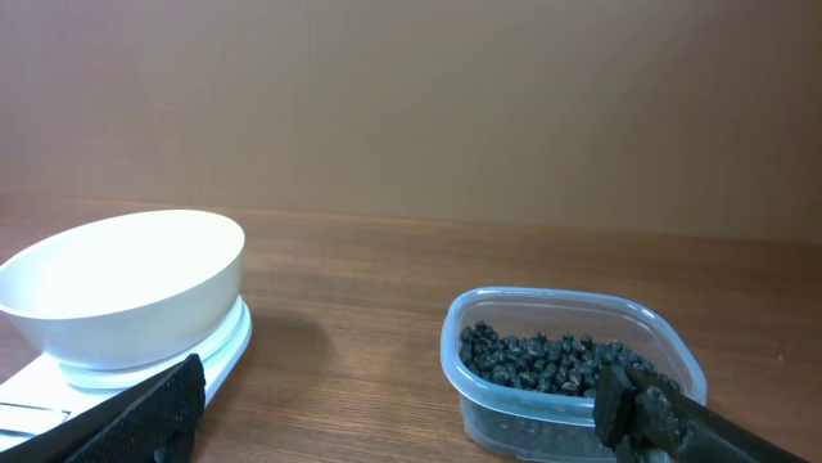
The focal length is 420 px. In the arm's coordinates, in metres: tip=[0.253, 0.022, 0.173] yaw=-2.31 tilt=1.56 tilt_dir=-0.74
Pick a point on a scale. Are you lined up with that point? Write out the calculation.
Scale: pixel (53, 390)
Going straight down, the gripper lands: below the picture
Error right in the picture ≈ -0.255 m
Error up in the picture ≈ 0.146 m
Picture right, in the arm's axes = (cos(yaw), sin(yaw)) = (cos(-2.31), sin(-2.31)) = (-0.674, -0.739)
Picture up, in the arm's axes = (-sin(yaw), cos(yaw)) = (0.739, -0.674)
Move = error right · picture right + error up · picture up = -0.255 · (-0.674, -0.739) + 0.146 · (0.739, -0.674) = (0.280, 0.090) m
New position = tip + move = (0.253, 0.022) + (0.280, 0.090) = (0.533, 0.112) m
Distance to move = √(0.280² + 0.090²) = 0.294 m
Lined up (within 0.02 m)? 0.294 ≥ 0.02, so no
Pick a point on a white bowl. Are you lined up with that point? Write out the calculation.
White bowl: pixel (121, 290)
Going straight down, the gripper lands: below the picture
Error right in the picture ≈ -0.258 m
Error up in the picture ≈ 0.240 m
Picture right, in the arm's axes = (cos(yaw), sin(yaw)) = (cos(-2.31), sin(-2.31)) = (-0.674, -0.739)
Picture up, in the arm's axes = (-sin(yaw), cos(yaw)) = (0.739, -0.674)
Move = error right · picture right + error up · picture up = -0.258 · (-0.674, -0.739) + 0.240 · (0.739, -0.674) = (0.351, 0.029) m
New position = tip + move = (0.253, 0.022) + (0.351, 0.029) = (0.604, 0.051) m
Distance to move = √(0.351² + 0.029²) = 0.352 m
Lined up (within 0.02 m)? 0.352 ≥ 0.02, so no
